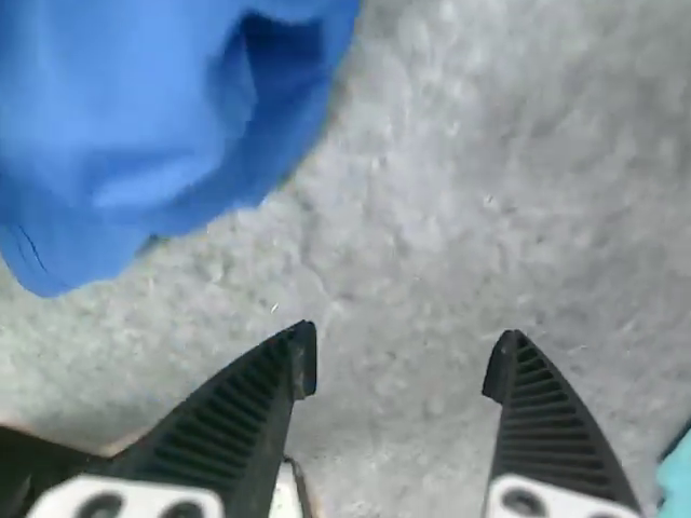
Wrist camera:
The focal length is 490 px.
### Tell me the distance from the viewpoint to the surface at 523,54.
It's 18.3 centimetres away.

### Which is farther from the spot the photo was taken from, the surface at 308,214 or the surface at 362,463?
Looks like the surface at 362,463.

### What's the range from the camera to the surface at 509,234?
21.2 centimetres.

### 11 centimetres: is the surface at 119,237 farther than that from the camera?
Yep

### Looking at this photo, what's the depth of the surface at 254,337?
I'd estimate 23.7 centimetres.

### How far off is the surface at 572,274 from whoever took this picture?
22.0 centimetres.

